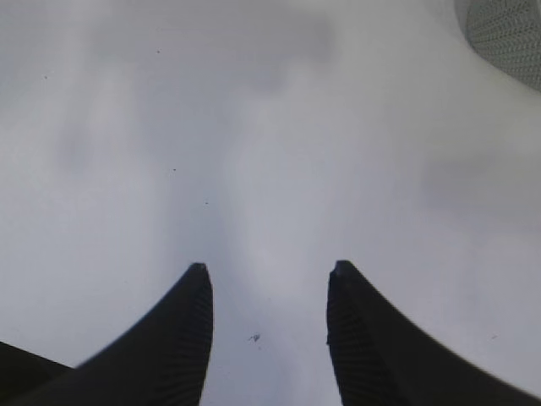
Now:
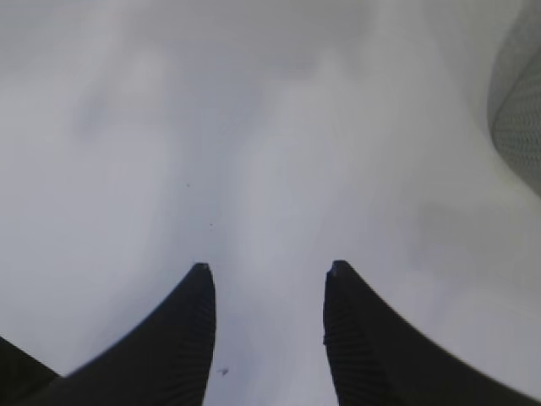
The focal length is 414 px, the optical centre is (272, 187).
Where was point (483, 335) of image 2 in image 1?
[511, 243]
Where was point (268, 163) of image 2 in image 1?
[245, 123]
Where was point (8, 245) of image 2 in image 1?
[16, 265]
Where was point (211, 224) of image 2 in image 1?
[205, 198]
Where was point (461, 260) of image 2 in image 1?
[467, 173]
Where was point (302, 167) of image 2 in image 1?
[279, 118]
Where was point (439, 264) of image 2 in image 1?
[445, 182]
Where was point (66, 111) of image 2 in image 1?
[35, 121]
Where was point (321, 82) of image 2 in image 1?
[276, 28]
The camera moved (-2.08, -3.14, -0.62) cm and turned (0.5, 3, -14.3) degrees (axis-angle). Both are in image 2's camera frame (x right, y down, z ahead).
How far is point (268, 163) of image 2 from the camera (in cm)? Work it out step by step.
Same point in image 1: (245, 123)
Lens distortion: small
Corrected for the turn = (245, 123) rotated by (-0.5, -3, 14.3) degrees = (240, 119)
Parallax in y = 119 − 163 = -44 px
Pixels from centre = 119 − 187 = -68 px
Depth = (focal length × move down − pixels from centre × move ahead) / parallax = (414 × (-3.14) − (-68) × (-0.62)) / (-44) = (-1299.96 − 42.16) / (-44) = -1342.12 / (-44) = 30.5 cm
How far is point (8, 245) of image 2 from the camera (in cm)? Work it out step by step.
Same point in image 1: (16, 265)
Lens distortion: small
Corrected for the turn = (16, 265) rotated by (-0.5, -3, 14.3) degrees = (-28, 201)
Parallax in y = 201 − 245 = -44 px
Pixels from centre = 201 − 187 = 14 px
Depth = (focal length × move down − pixels from centre × move ahead) / parallax = (414 × (-3.14) − 14 × (-0.62)) / (-44) = (-1299.96 − (-8.68)) / (-44) = -1291.28 / (-44) = 29.3 cm
